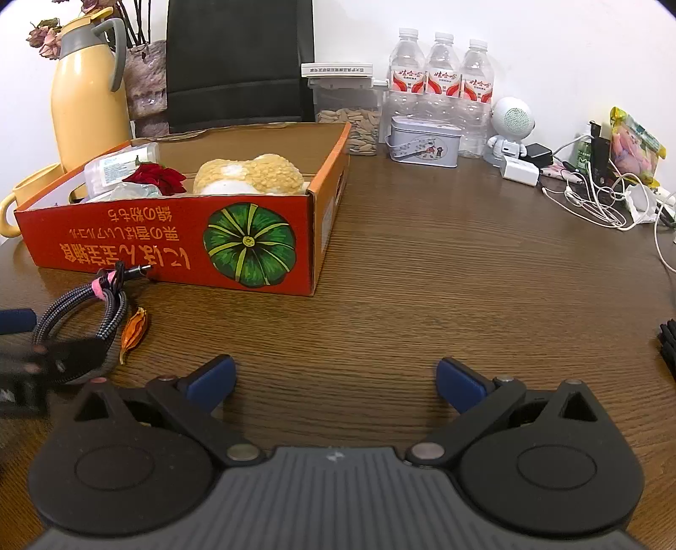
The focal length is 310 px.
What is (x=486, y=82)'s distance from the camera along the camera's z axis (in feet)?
1.355

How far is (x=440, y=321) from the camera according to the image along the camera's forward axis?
0.621 feet

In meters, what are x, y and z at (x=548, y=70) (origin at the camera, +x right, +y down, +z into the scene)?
(0.408, -0.411, 0.400)

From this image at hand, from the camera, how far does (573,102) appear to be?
425 mm

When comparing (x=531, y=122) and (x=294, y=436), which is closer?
(x=294, y=436)

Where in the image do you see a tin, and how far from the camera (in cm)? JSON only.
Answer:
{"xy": [422, 141], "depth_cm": 42.2}

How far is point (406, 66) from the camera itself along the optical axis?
432 mm

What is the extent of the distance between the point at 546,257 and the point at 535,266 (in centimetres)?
2.8

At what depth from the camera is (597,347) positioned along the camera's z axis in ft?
0.540

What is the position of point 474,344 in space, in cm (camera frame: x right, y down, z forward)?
(8.2, 3.6, 17.4)

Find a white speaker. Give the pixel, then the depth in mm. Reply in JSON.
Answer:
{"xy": [511, 126], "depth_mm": 439}

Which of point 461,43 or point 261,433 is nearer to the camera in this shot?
point 261,433

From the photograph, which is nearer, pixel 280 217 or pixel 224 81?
pixel 280 217

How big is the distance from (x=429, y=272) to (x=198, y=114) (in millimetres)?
477

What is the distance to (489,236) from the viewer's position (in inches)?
10.87

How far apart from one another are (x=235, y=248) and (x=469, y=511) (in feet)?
0.581

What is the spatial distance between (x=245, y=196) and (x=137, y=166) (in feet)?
0.655

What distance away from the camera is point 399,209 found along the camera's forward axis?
314 mm

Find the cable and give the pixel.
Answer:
(85,313)

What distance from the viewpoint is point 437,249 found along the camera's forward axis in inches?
10.00
